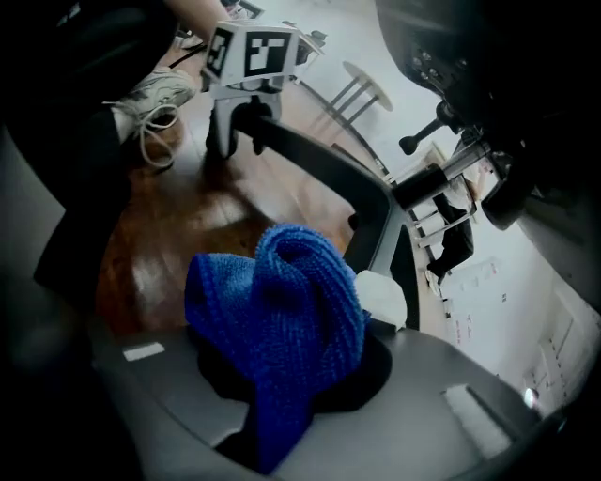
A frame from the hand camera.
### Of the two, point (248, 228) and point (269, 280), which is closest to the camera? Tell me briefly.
Of point (248, 228) and point (269, 280), nearest the camera position is point (269, 280).

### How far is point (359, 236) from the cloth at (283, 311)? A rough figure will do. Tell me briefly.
The distance of point (359, 236) from the cloth at (283, 311) is about 0.15 metres.

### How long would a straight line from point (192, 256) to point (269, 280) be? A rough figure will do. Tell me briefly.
Point (192, 256) and point (269, 280) sit about 0.15 metres from each other.

